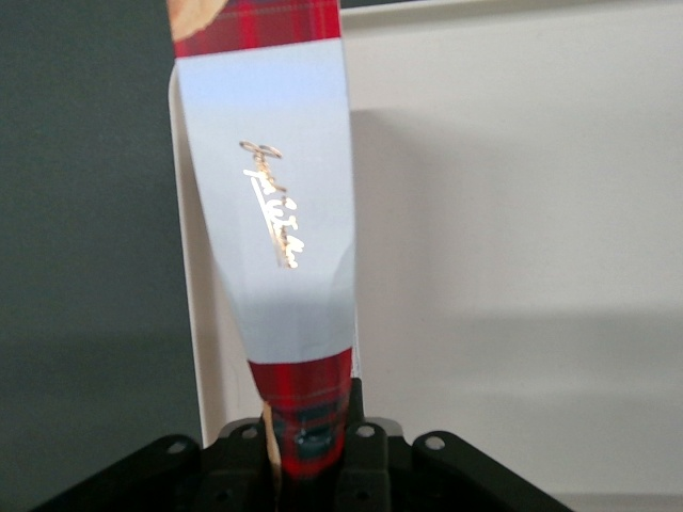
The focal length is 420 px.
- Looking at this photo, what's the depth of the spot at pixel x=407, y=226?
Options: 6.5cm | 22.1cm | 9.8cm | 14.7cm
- 22.1cm
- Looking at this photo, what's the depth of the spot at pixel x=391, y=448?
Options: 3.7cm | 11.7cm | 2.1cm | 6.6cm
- 11.7cm
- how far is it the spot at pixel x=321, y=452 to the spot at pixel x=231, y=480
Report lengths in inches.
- 0.9in
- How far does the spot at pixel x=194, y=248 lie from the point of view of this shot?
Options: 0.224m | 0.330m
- 0.224m
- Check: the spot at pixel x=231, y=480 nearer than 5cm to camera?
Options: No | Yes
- No
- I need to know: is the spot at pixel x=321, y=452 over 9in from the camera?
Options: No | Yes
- No
